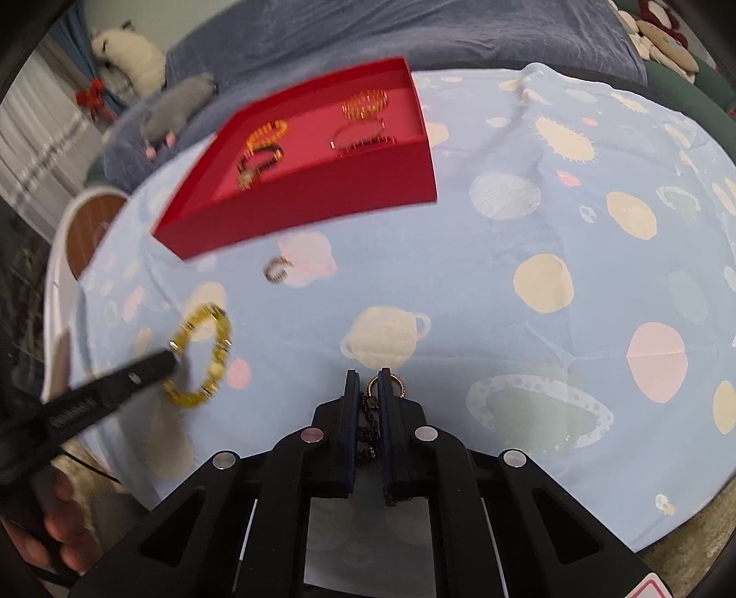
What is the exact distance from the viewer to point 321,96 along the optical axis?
0.290m

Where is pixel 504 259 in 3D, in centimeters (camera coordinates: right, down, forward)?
(7.3, -2.8, 14.1)

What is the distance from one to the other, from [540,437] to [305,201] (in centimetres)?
18.7

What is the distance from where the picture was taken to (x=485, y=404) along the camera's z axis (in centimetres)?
11.4

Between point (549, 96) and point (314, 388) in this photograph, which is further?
point (549, 96)

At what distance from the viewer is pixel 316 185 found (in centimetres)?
16.2

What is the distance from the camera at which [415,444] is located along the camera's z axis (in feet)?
0.249

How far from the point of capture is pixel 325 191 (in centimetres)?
16.6

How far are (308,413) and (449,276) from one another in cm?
10.2

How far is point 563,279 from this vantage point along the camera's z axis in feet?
0.410

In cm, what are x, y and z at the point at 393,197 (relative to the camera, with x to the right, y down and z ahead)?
(1.5, -7.1, 17.0)

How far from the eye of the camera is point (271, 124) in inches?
12.58

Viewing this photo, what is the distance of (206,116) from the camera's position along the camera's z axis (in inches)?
29.64

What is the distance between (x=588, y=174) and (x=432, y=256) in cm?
14.9

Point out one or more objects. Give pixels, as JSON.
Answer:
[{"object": "gold ring", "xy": [402, 386]}]

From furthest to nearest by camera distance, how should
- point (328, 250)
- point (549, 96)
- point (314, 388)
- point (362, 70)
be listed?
1. point (362, 70)
2. point (549, 96)
3. point (328, 250)
4. point (314, 388)

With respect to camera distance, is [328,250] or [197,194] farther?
[197,194]
